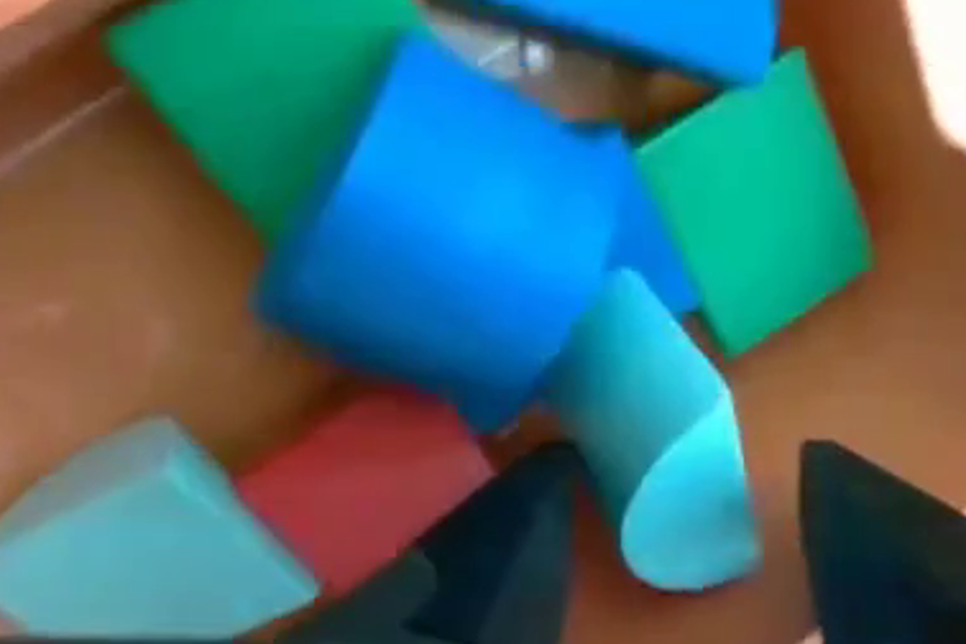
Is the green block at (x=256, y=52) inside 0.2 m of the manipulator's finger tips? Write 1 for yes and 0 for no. 1
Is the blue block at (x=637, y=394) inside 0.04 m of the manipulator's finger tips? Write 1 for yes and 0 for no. 1
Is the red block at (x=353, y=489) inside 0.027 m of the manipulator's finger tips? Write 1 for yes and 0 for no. 0
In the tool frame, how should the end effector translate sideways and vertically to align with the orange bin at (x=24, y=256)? left by 0.086 m; up by 0.026 m
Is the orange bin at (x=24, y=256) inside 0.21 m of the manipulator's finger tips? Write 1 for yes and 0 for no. 1
